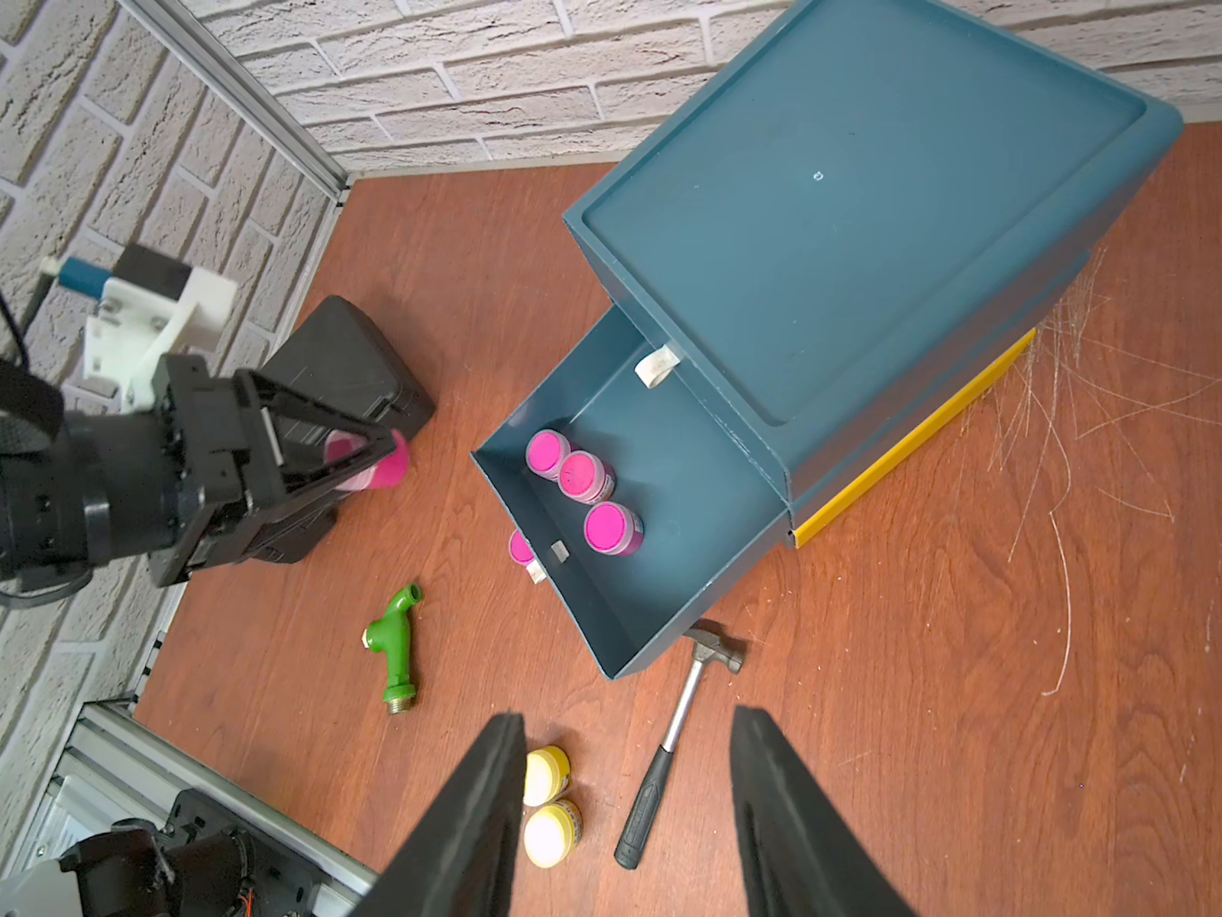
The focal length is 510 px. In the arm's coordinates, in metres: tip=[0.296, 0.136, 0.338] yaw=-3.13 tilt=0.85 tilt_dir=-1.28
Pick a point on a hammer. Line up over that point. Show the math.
Hammer: at (709, 651)
Where the gripper would land: (761, 675)
Gap right in the picture: about -0.036 m
Gap up in the picture: about 0.015 m
Picture right, in the arm's axes = (cos(yaw), sin(yaw)) = (cos(-3.13), sin(-3.13)) = (-1.000, -0.012)
Picture up, in the arm's axes = (-sin(yaw), cos(yaw)) = (0.012, -1.000)
Move = gap right * picture right + gap up * picture up = -0.036 * (-1.000, -0.012) + 0.015 * (0.012, -1.000) = (0.036, -0.015) m
New position = tip + move = (0.296, 0.136) + (0.036, -0.015) = (0.332, 0.121) m
Distance to move = sqrt(0.036^2 + (-0.015)^2) = 0.039 m
Lined up before the move (within 0.02 m)? 0.039 >= 0.02, so no
